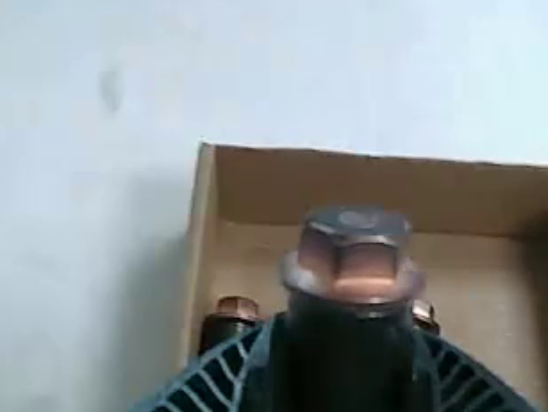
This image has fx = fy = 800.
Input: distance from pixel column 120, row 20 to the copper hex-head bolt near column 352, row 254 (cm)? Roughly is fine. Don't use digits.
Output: twenty-eight centimetres
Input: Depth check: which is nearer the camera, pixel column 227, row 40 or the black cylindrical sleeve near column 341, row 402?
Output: the black cylindrical sleeve near column 341, row 402
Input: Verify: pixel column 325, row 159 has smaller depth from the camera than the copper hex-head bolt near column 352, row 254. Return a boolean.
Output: false
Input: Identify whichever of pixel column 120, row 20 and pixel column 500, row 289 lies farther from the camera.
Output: pixel column 120, row 20
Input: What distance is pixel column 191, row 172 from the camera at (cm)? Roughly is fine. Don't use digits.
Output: thirty-three centimetres
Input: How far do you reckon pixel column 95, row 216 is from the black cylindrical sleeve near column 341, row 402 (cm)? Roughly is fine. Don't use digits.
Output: twenty-one centimetres
